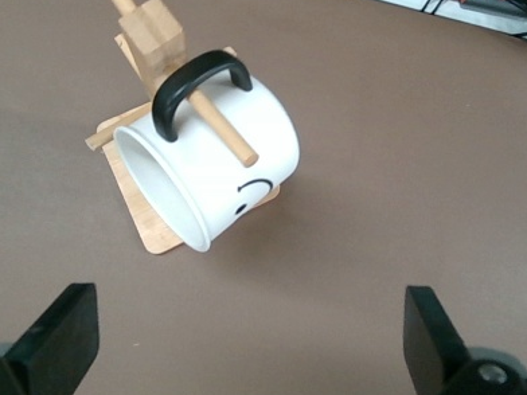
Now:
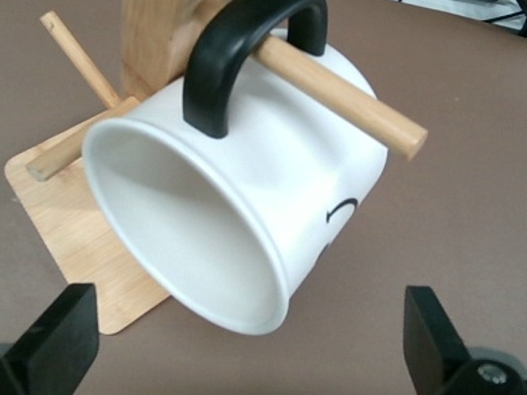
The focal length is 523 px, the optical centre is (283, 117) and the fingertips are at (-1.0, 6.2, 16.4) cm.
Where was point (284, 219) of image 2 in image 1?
[203, 190]
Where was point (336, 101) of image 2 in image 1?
[218, 132]
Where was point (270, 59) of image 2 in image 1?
[193, 103]
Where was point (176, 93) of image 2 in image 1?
[151, 113]
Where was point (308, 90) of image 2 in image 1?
[208, 123]
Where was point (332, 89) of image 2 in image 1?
[217, 125]
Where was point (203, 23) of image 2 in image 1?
[167, 76]
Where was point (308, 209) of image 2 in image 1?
[222, 185]
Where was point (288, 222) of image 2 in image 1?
[206, 192]
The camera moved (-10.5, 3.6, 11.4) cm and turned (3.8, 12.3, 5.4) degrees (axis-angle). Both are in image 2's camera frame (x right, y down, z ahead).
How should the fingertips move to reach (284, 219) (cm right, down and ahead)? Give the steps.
Match in image 1: (203, 190)
Lens distortion: small
With the camera's turn undone = (203, 190) rotated by (-3.8, -12.3, -5.4) degrees = (90, 244)
Disparity in x = 90 - 284 = -194 px
Pixels from centre = 90 - 283 = -193 px
Depth = (focal length × move right - pixels from centre × move ahead) / disparity = (523 × (-10.5) - (-193) × 11.4) / (-194) = (-5491.5 - (-2200.2)) / (-194) = -3291.3 / (-194) = 17.0 cm
Right of the camera = (x - centre x) × depth / focal length = (284 - 283) × 17.0 / 523 = 0.0 cm
Down from the camera = (y - centre y) × depth / focal length = (219 - 117) × 17.0 / 523 = 3.3 cm
From the fingertips = (right, down, depth) - fingertips = (0.0, 3.3, 17.0) - (-1.0, 6.2, 16.4) = (1.0, -2.9, 0.6) cm
If I closed now, would that point be between the fingertips? no
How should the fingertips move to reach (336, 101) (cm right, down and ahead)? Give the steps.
Match in image 1: (218, 132)
Lens distortion: small
With the camera's turn undone = (218, 132) rotated by (-3.8, -12.3, -5.4) degrees = (102, 181)
Disparity in x = 102 - 336 = -234 px
Pixels from centre = 102 - 283 = -181 px
Depth = (focal length × move right - pixels from centre × move ahead) / disparity = (523 × (-10.5) - (-181) × 11.4) / (-234) = (-5491.5 - (-2063.4)) / (-234) = -3428.1 / (-234) = 14.7 cm
Right of the camera = (x - centre x) × depth / focal length = (336 - 283) × 14.7 / 523 = 1.5 cm
Down from the camera = (y - centre y) × depth / focal length = (101 - 117) × 14.7 / 523 = -0.4 cm
From the fingertips = (right, down, depth) - fingertips = (1.5, -0.4, 14.7) - (-1.0, 6.2, 16.4) = (2.5, -6.6, -1.7) cm
If I closed now, would that point be between the fingertips? no
